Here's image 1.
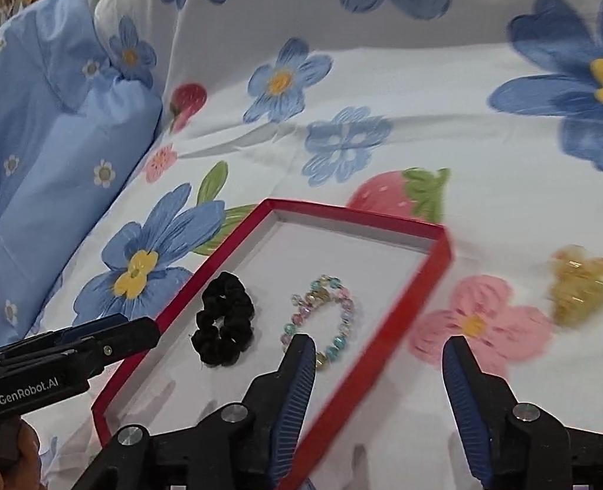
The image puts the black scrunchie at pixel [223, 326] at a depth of 11.1 inches.
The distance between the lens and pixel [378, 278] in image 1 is 10.1 inches.
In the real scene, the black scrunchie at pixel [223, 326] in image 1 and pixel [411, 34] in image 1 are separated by 14.5 inches, point to point.
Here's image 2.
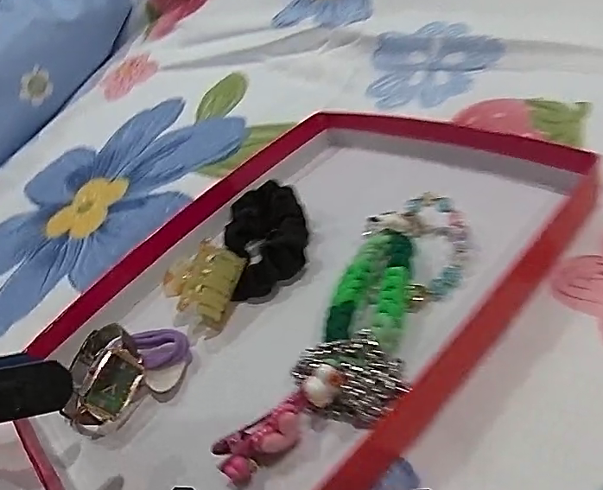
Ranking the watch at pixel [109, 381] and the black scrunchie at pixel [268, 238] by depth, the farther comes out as the black scrunchie.
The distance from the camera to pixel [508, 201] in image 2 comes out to 10.7 inches.
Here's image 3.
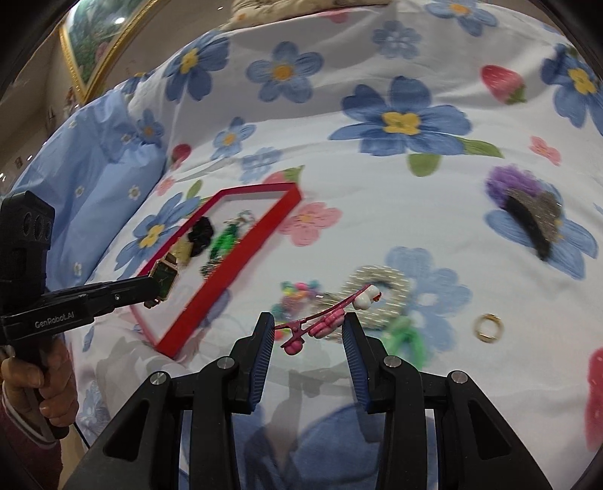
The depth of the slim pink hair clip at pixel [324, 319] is 4.6 inches.
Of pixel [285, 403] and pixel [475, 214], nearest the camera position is pixel [285, 403].
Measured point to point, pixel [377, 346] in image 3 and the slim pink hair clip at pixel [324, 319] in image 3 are 1.4 inches apart.
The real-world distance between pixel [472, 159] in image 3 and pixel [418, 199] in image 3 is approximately 5.5 inches.
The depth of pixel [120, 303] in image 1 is 16.4 inches.
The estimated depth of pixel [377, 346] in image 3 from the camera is 3.5 inches.
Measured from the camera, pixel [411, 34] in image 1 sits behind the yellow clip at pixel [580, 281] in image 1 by 8.3 inches.
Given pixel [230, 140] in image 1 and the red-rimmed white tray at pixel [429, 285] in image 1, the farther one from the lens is pixel [230, 140] in image 1.
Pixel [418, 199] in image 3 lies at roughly 9.8 inches from the camera.
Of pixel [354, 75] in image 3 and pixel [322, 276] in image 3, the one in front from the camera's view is pixel [322, 276] in image 3.
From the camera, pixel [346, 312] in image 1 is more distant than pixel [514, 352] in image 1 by 3.0 inches.
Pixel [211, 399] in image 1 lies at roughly 10.1 inches from the camera.
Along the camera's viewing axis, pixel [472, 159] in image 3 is 10.2 inches out.
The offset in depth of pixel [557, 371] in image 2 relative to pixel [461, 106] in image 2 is -6.6 inches.
